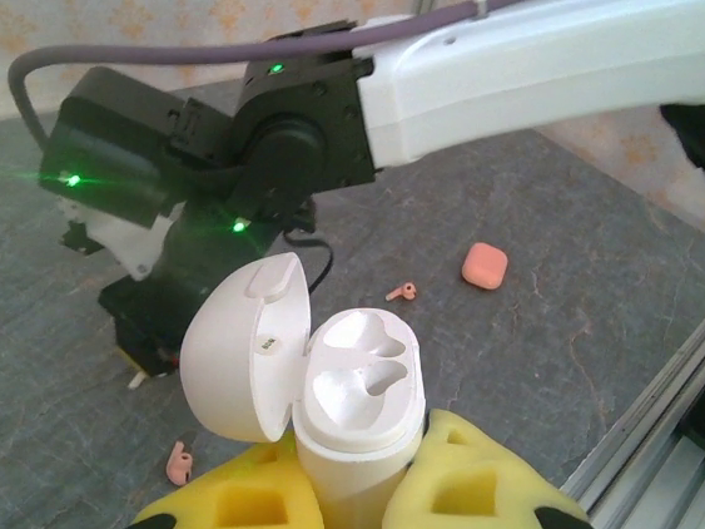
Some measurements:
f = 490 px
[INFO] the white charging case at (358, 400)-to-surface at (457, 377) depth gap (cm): 37.0
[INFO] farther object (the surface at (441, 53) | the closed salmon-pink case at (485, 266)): closed salmon-pink case at (485, 266)
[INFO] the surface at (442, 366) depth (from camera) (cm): 45.4
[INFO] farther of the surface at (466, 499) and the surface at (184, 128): surface at (184, 128)
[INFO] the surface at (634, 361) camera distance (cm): 50.1
